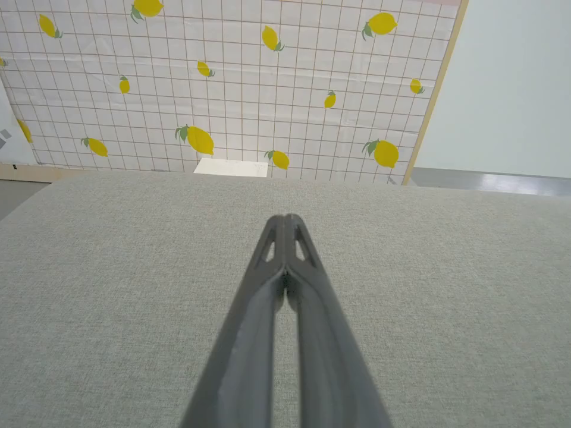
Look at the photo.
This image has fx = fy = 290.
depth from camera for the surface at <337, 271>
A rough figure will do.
28 cm

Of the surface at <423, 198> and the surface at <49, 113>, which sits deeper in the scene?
the surface at <49, 113>

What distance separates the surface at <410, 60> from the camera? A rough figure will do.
76 cm

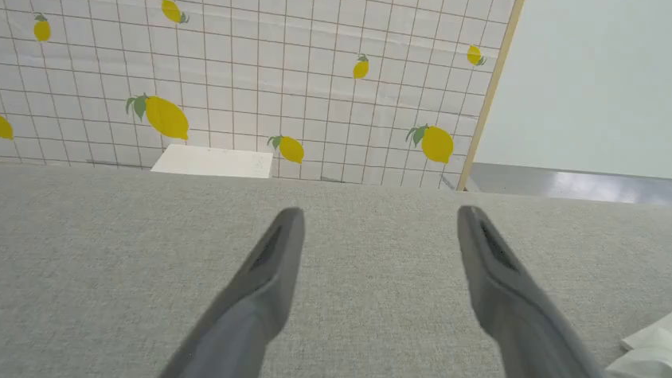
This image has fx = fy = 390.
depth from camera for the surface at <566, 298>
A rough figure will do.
26 cm

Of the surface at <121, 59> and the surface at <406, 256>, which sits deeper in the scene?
the surface at <121, 59>

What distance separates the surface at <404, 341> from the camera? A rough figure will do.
22 cm

